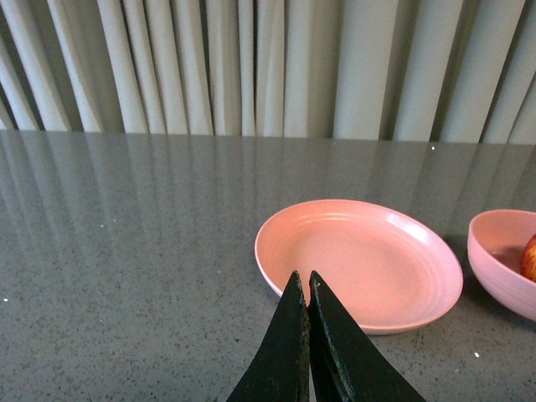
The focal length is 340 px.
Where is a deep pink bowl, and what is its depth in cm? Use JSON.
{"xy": [499, 232], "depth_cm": 34.3}
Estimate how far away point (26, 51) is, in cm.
61.8
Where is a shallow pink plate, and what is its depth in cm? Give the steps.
Position in the image: (394, 272)
Opposite edges: (266, 222), (454, 303)
Size in pixels = √((454 − 266)² + (303 − 222)²) = 205 px
True size ≈ 18.8 cm
Depth = focal length × true size ÷ size in pixels = 340 × 18.8 ÷ 205 = 31.2 cm
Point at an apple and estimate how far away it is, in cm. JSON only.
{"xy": [528, 264], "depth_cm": 29.7}
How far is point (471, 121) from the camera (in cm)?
66.9
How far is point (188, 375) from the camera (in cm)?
23.5
